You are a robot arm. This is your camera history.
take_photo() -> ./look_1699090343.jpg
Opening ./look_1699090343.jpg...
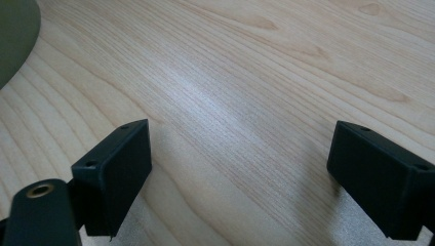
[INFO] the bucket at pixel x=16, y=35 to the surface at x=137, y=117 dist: 9 centimetres.
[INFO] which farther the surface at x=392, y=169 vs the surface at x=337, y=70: The surface at x=337, y=70.
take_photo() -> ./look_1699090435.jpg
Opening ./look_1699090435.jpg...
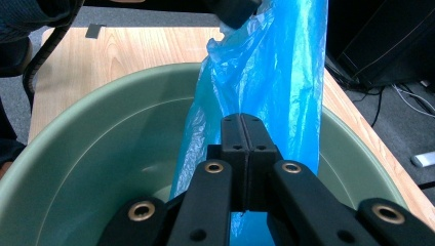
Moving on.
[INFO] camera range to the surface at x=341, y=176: 17 centimetres.
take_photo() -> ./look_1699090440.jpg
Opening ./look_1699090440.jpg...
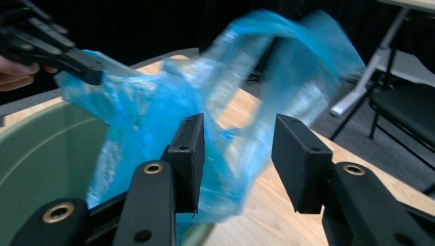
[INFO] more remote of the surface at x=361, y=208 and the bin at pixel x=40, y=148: The bin at pixel x=40, y=148.
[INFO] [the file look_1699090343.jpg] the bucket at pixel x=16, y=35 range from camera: 13 centimetres.
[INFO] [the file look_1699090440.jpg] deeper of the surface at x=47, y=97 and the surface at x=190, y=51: The surface at x=190, y=51.
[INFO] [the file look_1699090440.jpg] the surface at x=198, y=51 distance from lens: 172 centimetres.
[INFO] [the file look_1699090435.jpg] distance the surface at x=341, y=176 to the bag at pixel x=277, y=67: 10 centimetres.
